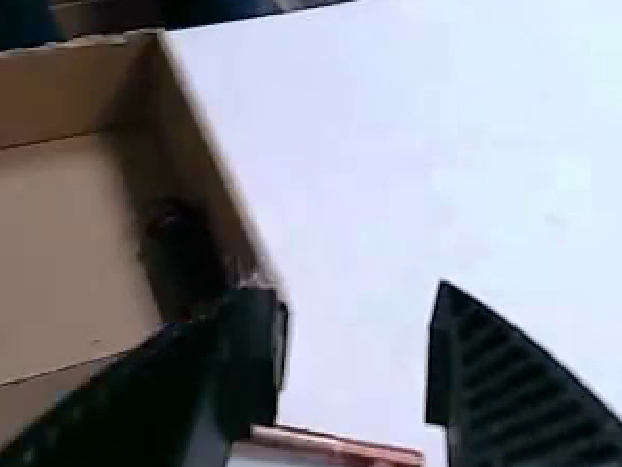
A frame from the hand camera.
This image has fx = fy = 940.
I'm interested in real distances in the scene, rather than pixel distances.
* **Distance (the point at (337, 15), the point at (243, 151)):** 0.122m
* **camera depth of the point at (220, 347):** 0.119m
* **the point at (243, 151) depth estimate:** 0.428m
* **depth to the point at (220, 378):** 0.117m
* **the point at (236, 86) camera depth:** 0.459m
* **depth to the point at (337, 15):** 0.507m
